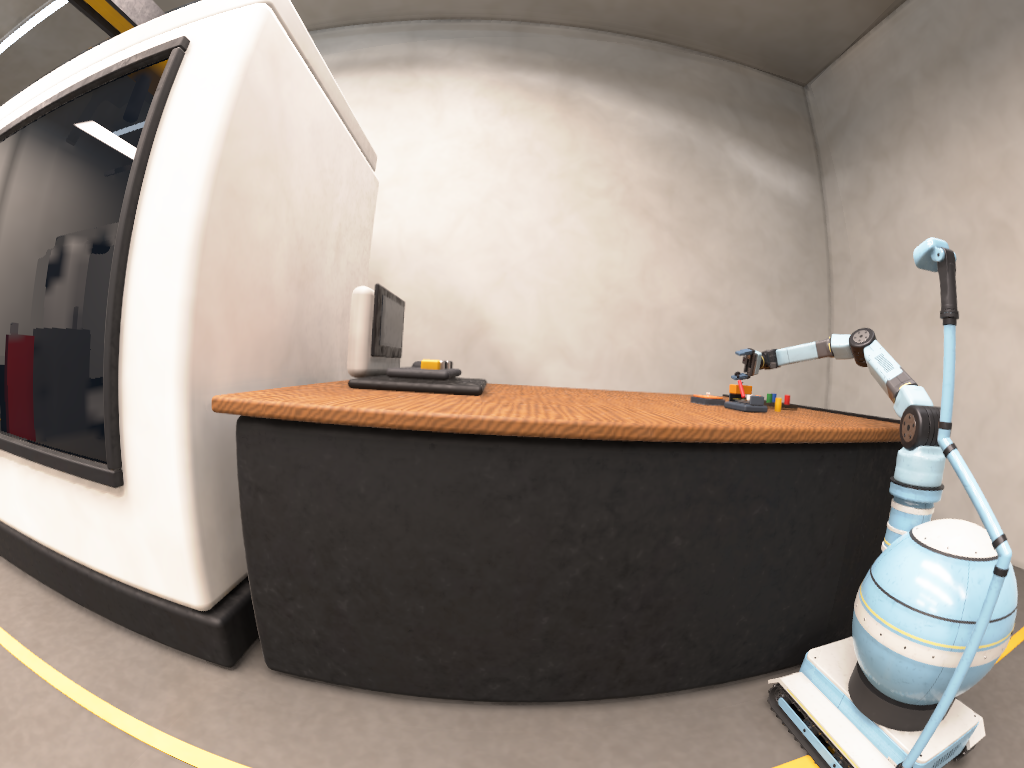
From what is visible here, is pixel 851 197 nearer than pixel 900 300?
No

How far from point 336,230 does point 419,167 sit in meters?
1.877

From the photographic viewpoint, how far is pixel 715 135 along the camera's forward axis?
3.738m

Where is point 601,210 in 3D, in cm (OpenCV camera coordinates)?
(80.9, -156.9, 373.5)

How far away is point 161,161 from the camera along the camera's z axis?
996 millimetres

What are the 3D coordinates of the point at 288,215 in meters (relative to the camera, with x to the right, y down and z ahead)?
(-0.937, -0.707, 1.600)

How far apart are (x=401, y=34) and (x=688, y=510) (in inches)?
197.58

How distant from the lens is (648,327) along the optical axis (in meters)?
3.798

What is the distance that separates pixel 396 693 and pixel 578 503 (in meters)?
0.880

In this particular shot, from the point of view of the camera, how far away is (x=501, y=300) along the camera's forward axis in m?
3.740

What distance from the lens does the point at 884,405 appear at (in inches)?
119.79

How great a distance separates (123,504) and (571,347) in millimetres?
3366

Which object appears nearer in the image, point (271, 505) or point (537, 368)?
point (271, 505)

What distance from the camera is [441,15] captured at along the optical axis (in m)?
3.504

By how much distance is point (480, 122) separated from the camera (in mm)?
3654

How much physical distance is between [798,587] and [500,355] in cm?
294.7

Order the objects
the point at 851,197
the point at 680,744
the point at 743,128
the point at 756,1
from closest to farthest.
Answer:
1. the point at 680,744
2. the point at 756,1
3. the point at 851,197
4. the point at 743,128

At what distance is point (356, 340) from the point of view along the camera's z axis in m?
1.691

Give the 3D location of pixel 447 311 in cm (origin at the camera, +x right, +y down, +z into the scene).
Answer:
(-55.3, -62.1, 372.7)

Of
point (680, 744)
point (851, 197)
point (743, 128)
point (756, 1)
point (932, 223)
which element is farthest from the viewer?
point (743, 128)

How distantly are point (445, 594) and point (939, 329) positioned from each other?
400.5cm

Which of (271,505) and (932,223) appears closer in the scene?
(271,505)

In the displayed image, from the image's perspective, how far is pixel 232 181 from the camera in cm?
114.9
